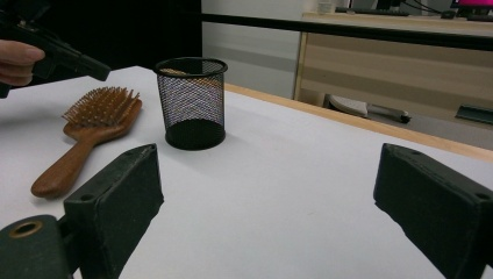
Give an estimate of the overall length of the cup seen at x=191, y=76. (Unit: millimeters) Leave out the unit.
124
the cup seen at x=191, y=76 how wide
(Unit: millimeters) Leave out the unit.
76
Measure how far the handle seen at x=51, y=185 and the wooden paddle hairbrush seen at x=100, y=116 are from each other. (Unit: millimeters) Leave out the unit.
139
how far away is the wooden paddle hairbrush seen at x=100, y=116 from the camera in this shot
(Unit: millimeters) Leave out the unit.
343
